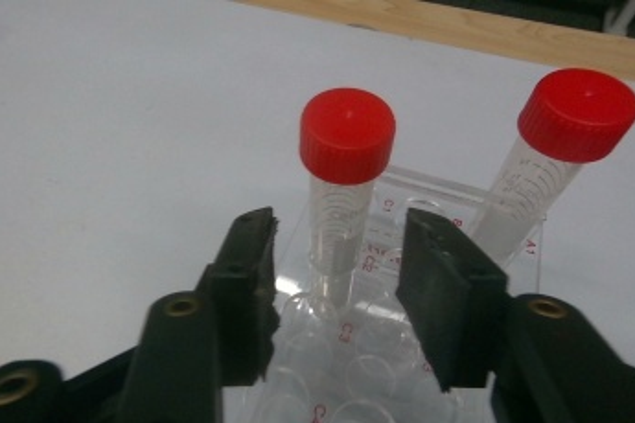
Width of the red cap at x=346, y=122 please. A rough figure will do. about 2 centimetres
